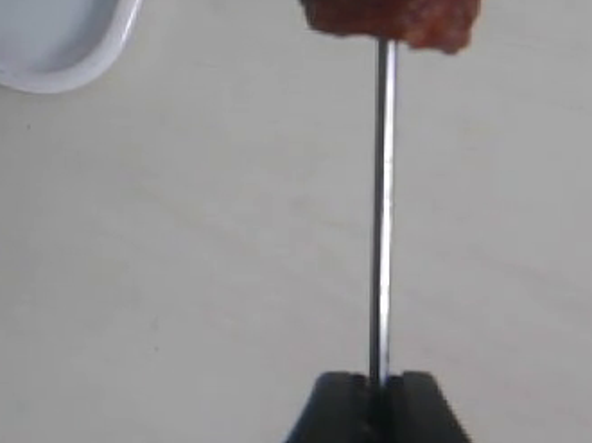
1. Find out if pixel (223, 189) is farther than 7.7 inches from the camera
yes
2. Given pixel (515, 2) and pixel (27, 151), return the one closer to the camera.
pixel (515, 2)
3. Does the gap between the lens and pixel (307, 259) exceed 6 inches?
yes
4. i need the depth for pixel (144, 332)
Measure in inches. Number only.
11.9
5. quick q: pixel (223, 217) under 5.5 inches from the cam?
no
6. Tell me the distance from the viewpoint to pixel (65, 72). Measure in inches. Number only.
11.8
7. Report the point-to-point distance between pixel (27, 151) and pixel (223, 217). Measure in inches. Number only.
2.9
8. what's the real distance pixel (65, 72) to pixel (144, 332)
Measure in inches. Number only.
3.5
